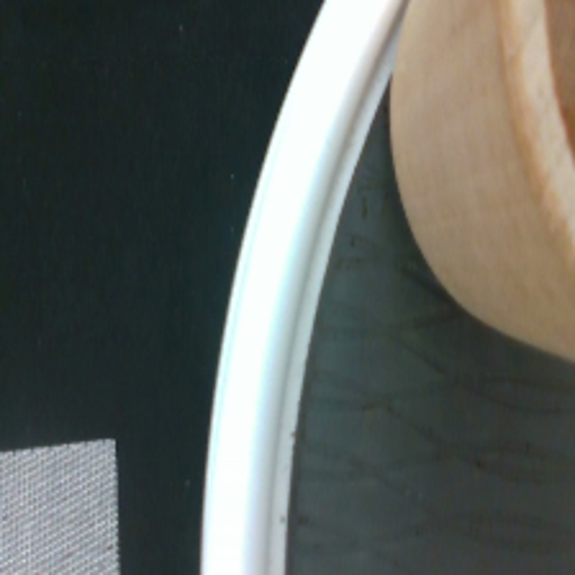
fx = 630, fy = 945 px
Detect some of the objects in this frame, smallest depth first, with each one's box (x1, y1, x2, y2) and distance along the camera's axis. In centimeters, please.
wooden bowl: [393, 0, 575, 359]; 7.1 cm
gray woven fabric: [0, 442, 118, 575]; 30.9 cm

